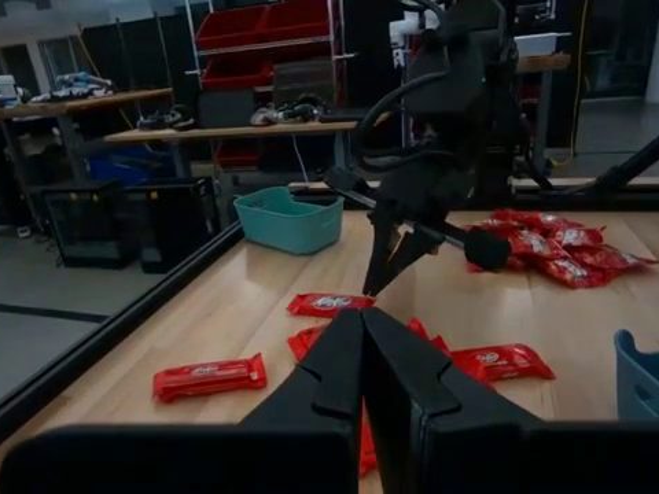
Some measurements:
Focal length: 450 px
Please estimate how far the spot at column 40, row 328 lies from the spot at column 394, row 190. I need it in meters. around 2.272 meters
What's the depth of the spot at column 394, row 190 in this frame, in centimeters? around 39.5 centimeters
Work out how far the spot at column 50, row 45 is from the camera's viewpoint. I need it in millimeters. around 4100 millimeters
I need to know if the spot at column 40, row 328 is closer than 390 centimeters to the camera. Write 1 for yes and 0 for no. 1
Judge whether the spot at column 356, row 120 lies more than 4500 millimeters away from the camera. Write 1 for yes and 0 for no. 0
